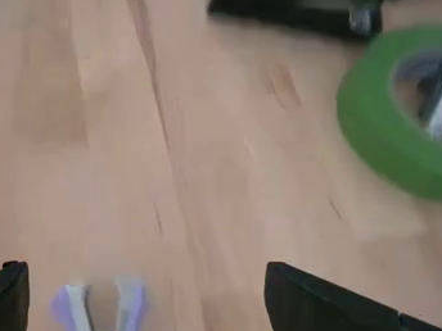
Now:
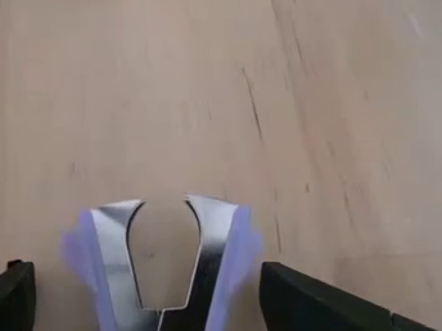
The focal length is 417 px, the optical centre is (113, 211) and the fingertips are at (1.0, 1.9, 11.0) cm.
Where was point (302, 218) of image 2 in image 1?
[184, 279]
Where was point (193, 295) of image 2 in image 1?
[119, 330]
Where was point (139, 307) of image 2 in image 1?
out of view
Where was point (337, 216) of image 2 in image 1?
[204, 275]
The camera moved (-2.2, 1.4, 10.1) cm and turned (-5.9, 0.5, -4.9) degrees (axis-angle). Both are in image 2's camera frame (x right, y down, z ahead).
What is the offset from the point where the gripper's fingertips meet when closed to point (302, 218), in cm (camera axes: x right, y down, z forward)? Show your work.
Match in image 1: (184, 279)
Lens distortion: small
Corrected for the turn = (184, 279) rotated by (5.9, -0.5, 4.9) degrees = (175, 241)
Disparity in x = 175 - 302 = -127 px
Pixels from centre = 175 - 113 = 62 px
Depth = (focal length * move right - pixels from centre * move ahead) / disparity = (417 * (-2.2) - 62 * 10.1) / (-127) = (-917.4 - 626.2) / (-127) = -1543.6 / (-127) = 12.2 cm
Right of the camera = (x - centre x) * depth / focal length = (302 - 113) * 12.2 / 417 = 5.5 cm
Down from the camera = (y - centre y) * depth / focal length = (218 - 211) * 12.2 / 417 = 0.2 cm
From the fingertips = (right, down, depth) - fingertips = (5.5, 0.2, 12.2) - (1.0, 1.9, 11.0) = (4.5, -1.7, 1.2) cm
Would closing now pinch that exact spot? no
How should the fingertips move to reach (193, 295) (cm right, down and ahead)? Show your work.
Match in image 1: (119, 330)
Lens distortion: small
Corrected for the turn = (119, 330) rotated by (5.9, -0.5, 4.9) degrees = (107, 285)
Disparity in x = 107 - 193 = -86 px
Pixels from centre = 107 - 113 = -6 px
Depth = (focal length * move right - pixels from centre * move ahead) / disparity = (417 * (-2.2) - (-6) * 10.1) / (-86) = (-917.4 - (-60.6)) / (-86) = -856.8 / (-86) = 10.0 cm
Right of the camera = (x - centre x) * depth / focal length = (193 - 113) * 10.0 / 417 = 1.9 cm
Down from the camera = (y - centre y) * depth / focal length = (295 - 211) * 10.0 / 417 = 2.0 cm
From the fingertips = (right, down, depth) - fingertips = (1.9, 2.0, 10.0) - (1.0, 1.9, 11.0) = (0.9, 0.1, -1.0) cm
Would closing now pinch that exact spot? yes
